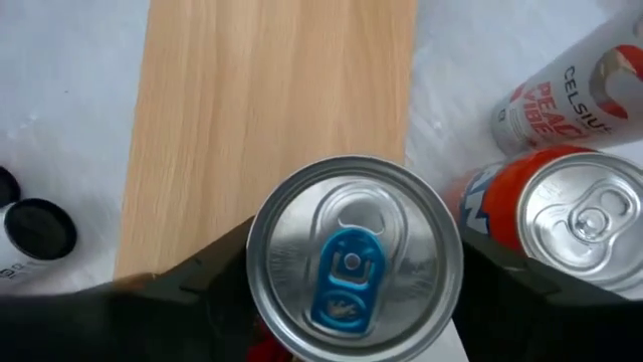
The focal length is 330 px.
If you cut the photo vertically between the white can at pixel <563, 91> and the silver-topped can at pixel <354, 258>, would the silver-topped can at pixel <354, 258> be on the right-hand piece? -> No.
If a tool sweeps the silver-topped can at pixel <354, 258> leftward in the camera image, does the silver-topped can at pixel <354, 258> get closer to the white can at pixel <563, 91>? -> No.
